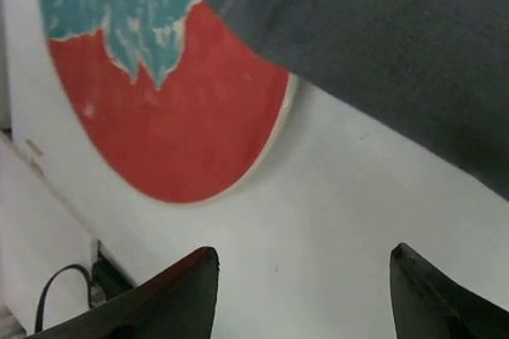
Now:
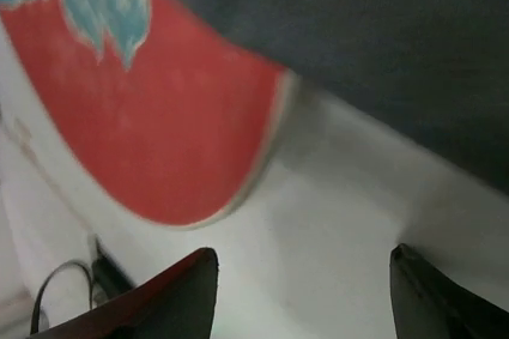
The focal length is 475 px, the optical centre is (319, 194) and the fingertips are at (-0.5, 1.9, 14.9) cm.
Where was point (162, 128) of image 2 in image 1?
[183, 133]
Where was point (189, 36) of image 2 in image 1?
[215, 63]
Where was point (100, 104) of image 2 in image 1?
[128, 115]
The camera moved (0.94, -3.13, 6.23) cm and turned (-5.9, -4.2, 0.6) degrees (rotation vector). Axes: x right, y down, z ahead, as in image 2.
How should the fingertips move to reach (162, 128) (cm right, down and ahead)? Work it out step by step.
In image 1: (183, 133)
Lens distortion: small
With the camera's turn undone = (183, 133) rotated by (5.9, 4.2, -0.6) degrees = (217, 85)
Shift in x = 217 - 162 = 55 px
Pixels from centre = 217 - 319 = -102 px
Depth = (focal length * move right - pixels from centre * move ahead) / shift = (475 * 0.94 - (-102) * 6.23) / 55 = (446.5 - (-635.46)) / 55 = 1081.96 / 55 = 19.7 cm
Right of the camera = (x - centre x) * depth / focal length = (162 - 319) * 19.7 / 475 = -6.5 cm
Down from the camera = (y - centre y) * depth / focal length = (128 - 194) * 19.7 / 475 = -2.7 cm
From the fingertips = (right, down, depth) - fingertips = (-6.5, -2.7, 19.7) - (-0.5, 1.9, 14.9) = (-6.0, -4.6, 4.8) cm
Between the fingers? no
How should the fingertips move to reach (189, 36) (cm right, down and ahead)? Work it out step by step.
In image 1: (215, 63)
Lens distortion: small
With the camera's turn undone = (215, 63) rotated by (5.9, 4.2, -0.6) degrees = (246, 12)
Shift in x = 246 - 189 = 57 px
Pixels from centre = 246 - 319 = -73 px
Depth = (focal length * move right - pixels from centre * move ahead) / shift = (475 * 0.94 - (-73) * 6.23) / 57 = (446.5 - (-454.79)) / 57 = 901.29 / 57 = 15.8 cm
Right of the camera = (x - centre x) * depth / focal length = (189 - 319) * 15.8 / 475 = -4.3 cm
Down from the camera = (y - centre y) * depth / focal length = (36 - 194) * 15.8 / 475 = -5.3 cm
From the fingertips = (right, down, depth) - fingertips = (-4.3, -5.3, 15.8) - (-0.5, 1.9, 14.9) = (-3.8, -7.2, 0.9) cm
Between the fingers? no
